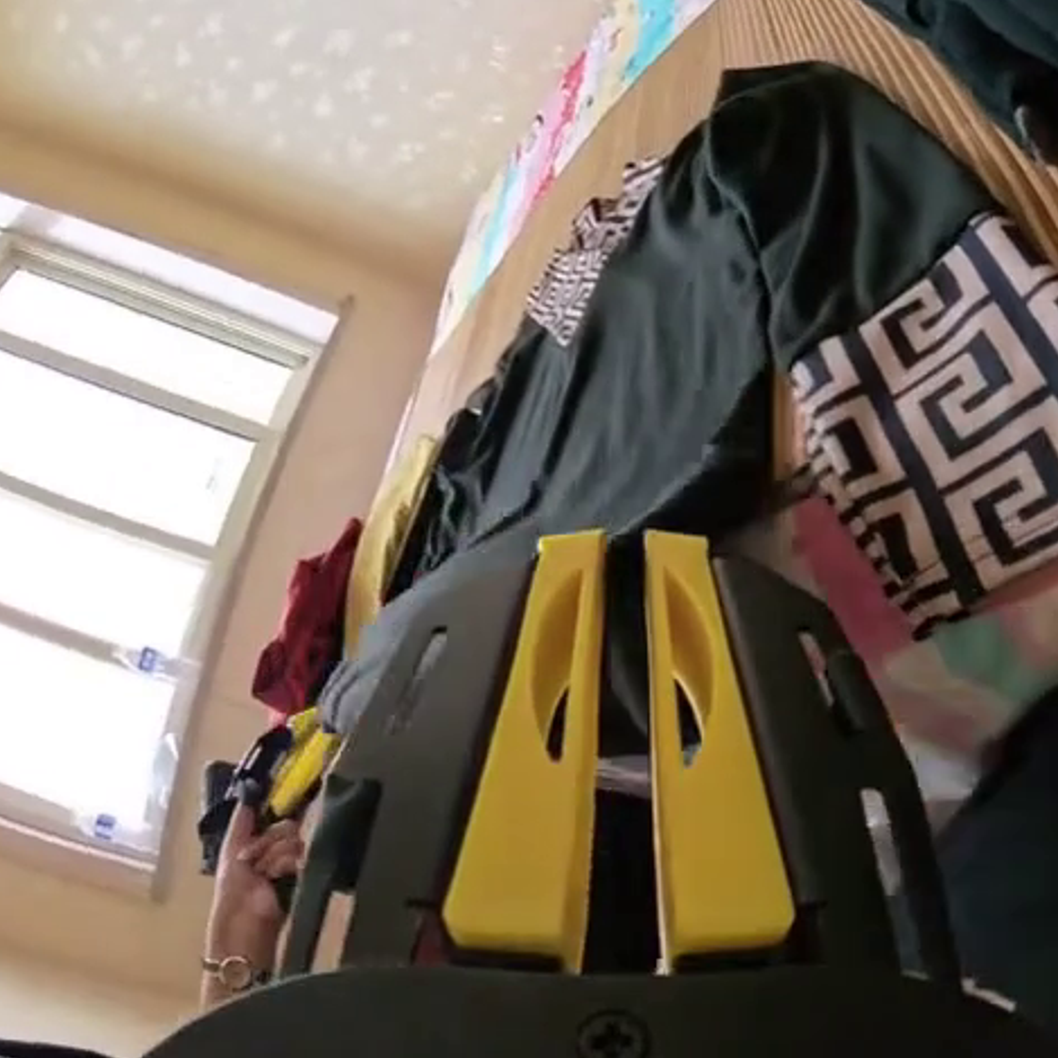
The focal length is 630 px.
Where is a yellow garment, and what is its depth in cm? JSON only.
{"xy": [389, 531], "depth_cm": 93.2}
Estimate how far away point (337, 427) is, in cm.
212.7
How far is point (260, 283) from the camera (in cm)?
211.8
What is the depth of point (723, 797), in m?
0.07
